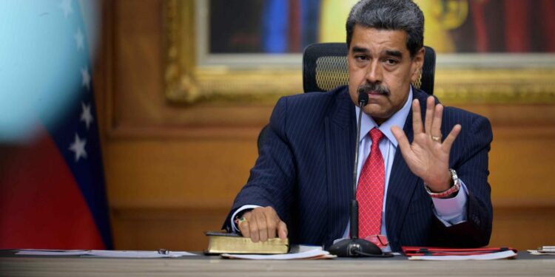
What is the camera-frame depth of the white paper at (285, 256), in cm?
635.5
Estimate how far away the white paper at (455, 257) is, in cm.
635.6
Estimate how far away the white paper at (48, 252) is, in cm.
646.0
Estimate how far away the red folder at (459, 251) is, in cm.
645.7
